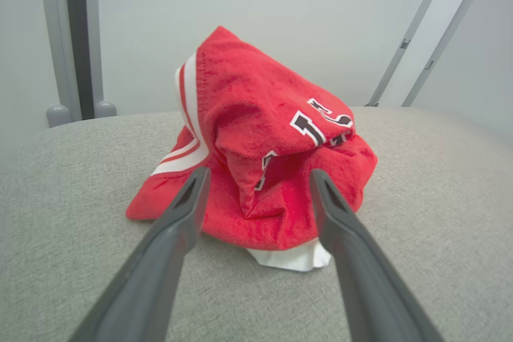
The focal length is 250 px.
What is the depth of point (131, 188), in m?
0.20
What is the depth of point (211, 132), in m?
0.14
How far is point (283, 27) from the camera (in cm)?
66.9
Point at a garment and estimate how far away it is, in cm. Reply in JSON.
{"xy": [269, 129], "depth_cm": 13.3}
